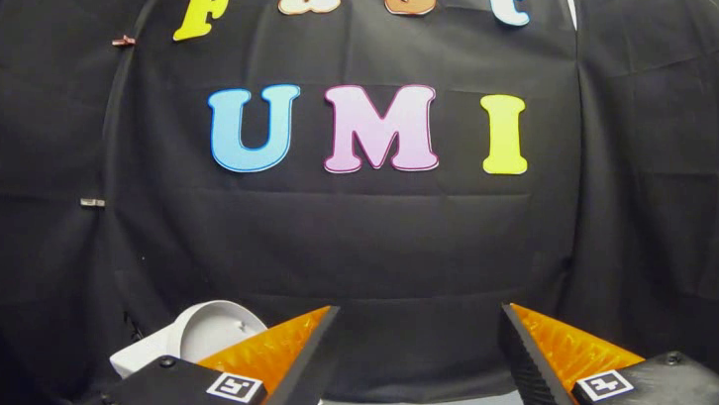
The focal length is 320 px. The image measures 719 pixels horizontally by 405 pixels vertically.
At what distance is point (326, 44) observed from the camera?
40.02 inches

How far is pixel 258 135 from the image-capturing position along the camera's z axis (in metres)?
1.016

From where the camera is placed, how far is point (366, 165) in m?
1.000

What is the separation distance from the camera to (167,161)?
102.0cm

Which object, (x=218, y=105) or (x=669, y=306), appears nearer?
(x=669, y=306)

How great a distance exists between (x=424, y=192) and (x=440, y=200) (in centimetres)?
5.8

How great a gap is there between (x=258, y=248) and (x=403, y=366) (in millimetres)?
677

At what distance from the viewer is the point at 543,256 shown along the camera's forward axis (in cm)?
99.2

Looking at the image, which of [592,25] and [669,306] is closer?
[669,306]

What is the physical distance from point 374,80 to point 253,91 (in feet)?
1.395

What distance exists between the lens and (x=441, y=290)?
3.258 ft

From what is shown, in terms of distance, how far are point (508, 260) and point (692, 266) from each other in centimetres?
61.1

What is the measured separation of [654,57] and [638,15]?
0.641 ft

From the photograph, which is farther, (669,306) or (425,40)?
(425,40)

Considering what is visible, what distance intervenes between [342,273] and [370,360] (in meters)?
0.386

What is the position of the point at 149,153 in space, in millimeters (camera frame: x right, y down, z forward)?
(-807, -180, 1024)

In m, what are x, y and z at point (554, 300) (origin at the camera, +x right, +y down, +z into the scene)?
(0.705, 0.447, 1.013)

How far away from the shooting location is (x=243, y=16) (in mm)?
1035

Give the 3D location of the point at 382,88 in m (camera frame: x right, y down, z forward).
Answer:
(0.066, -0.426, 1.003)

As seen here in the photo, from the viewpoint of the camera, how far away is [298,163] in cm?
100.6

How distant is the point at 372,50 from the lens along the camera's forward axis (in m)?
1.006
